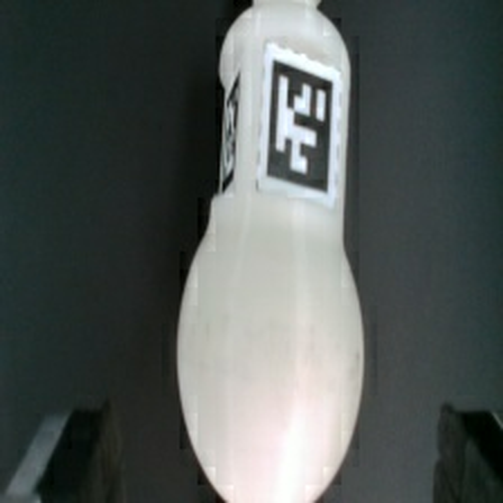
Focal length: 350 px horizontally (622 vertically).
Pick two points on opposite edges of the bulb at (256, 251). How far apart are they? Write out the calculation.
Actual span ≈ 4.5 cm
Edges: (196, 251), (344, 251)
Apparent span = 344 − 196 = 148 px
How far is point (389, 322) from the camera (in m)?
0.152
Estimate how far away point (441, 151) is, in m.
0.151
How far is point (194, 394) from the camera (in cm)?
10.2
